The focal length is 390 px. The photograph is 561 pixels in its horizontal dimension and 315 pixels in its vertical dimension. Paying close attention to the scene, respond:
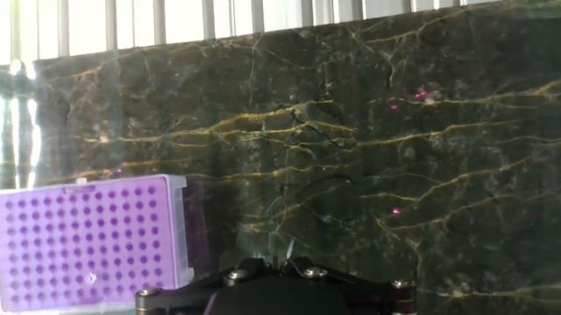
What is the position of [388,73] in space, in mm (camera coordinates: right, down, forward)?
(83, -63, 312)

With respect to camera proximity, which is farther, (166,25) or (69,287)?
(166,25)

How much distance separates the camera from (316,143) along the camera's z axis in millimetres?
311

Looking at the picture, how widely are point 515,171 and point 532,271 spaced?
0.077m

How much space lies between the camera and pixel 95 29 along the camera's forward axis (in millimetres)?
325

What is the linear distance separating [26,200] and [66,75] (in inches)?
4.25

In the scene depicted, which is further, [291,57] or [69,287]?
[291,57]

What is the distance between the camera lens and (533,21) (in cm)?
31.1

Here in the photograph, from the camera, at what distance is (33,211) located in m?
0.269

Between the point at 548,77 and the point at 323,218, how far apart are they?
0.206m

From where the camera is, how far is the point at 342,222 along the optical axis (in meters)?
0.307

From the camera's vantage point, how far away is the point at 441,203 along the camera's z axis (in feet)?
1.001

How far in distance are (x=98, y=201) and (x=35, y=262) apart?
0.059 m

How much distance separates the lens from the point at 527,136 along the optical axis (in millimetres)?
306

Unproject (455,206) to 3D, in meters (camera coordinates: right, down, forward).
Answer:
(0.132, 0.040, 0.305)

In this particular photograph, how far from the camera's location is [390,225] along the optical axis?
30.5 cm

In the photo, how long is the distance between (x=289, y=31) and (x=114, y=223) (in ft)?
0.635

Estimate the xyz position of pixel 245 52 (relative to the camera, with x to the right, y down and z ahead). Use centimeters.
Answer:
(-3.0, -8.2, 31.7)

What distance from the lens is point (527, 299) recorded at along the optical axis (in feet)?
0.980

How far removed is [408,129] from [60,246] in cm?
26.3
